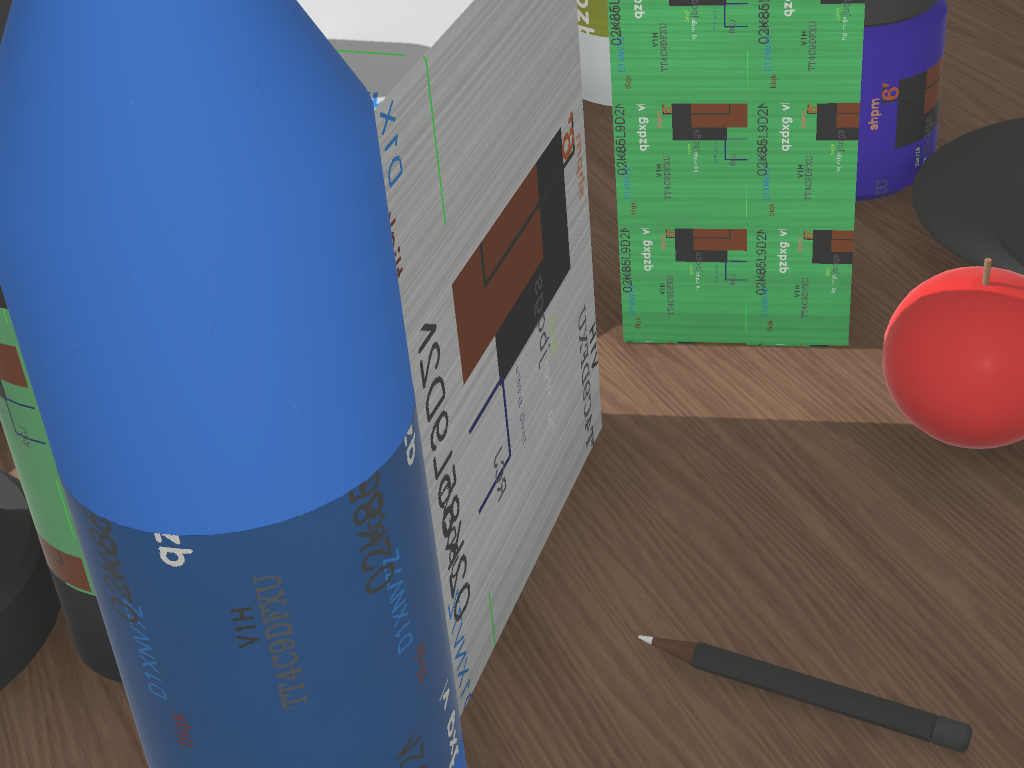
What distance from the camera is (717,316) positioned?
0.668 m

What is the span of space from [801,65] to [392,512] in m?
0.298

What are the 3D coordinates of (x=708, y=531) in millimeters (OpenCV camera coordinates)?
(71, 54, 580)

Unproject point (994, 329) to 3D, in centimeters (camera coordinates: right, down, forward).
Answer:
(17.1, -1.9, 56.7)

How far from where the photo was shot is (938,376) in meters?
0.573

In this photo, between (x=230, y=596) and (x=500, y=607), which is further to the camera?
(x=500, y=607)

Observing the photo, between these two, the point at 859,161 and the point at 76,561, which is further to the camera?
the point at 859,161

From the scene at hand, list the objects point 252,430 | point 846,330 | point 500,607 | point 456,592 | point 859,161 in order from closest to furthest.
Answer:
1. point 252,430
2. point 456,592
3. point 500,607
4. point 846,330
5. point 859,161

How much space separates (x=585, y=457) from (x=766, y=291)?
0.109 meters

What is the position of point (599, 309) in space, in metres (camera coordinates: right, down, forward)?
(0.039, -0.033, 0.708)

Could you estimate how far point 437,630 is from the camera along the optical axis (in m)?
0.420

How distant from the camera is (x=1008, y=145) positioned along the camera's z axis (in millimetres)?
768

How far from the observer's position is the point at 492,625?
21.01 inches

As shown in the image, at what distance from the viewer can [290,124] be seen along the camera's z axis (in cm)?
32.1

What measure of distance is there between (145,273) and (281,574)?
8.4cm

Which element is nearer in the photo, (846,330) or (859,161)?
(846,330)

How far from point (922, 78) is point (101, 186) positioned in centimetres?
51.3

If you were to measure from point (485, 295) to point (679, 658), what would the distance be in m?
0.138

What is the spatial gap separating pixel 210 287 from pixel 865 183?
0.497m

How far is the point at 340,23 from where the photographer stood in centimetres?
44.1

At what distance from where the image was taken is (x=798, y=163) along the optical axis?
622 millimetres

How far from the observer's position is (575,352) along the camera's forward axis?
0.586 metres

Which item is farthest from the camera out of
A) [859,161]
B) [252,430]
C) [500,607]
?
[859,161]
